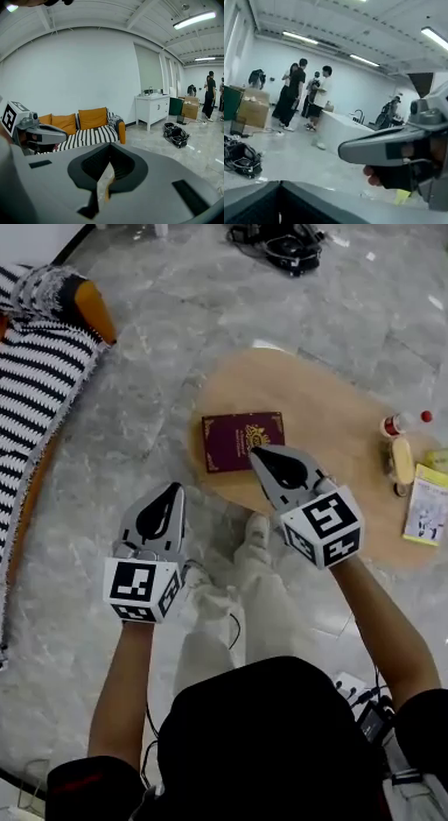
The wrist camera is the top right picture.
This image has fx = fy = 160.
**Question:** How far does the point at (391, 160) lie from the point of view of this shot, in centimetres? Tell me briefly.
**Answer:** The estimated depth of the point at (391, 160) from the camera is 18.9cm.

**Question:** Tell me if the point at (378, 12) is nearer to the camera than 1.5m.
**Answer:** no

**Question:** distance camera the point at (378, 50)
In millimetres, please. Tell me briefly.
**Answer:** The distance between the lens and the point at (378, 50) is 5491mm.

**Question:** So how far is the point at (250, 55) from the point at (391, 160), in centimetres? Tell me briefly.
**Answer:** The distance separating the point at (250, 55) and the point at (391, 160) is roughly 520.6cm.

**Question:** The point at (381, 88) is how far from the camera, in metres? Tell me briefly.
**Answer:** The point at (381, 88) lies at roughly 5.822m from the camera.

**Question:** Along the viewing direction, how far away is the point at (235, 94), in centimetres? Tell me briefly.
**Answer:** Seen from the camera, the point at (235, 94) lies at a depth of 232.1cm.

